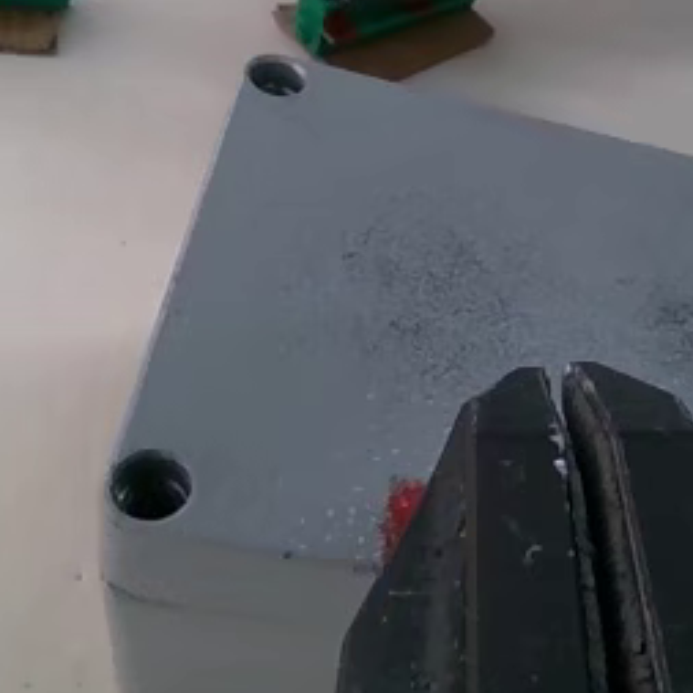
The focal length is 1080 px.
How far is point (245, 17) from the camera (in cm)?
23.5
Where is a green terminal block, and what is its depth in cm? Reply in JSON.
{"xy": [335, 23], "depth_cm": 22.4}
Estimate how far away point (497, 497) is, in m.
0.072
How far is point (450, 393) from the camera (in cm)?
12.1
